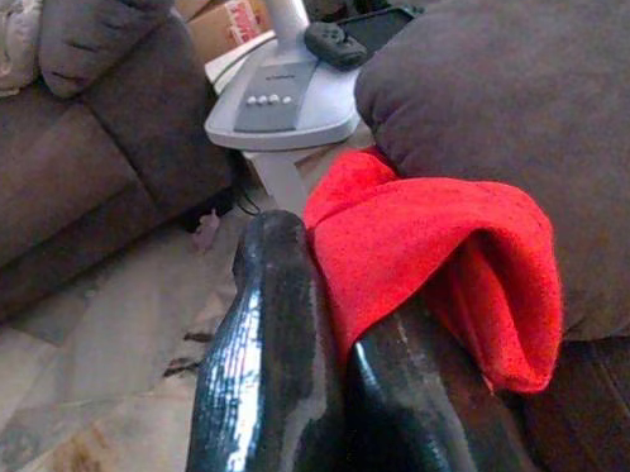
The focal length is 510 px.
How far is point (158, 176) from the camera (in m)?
1.047
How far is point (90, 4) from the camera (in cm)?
82.8
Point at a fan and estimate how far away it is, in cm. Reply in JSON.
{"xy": [286, 100], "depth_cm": 71.6}
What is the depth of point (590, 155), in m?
0.293
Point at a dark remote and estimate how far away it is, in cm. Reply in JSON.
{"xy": [328, 42], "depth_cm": 70.3}
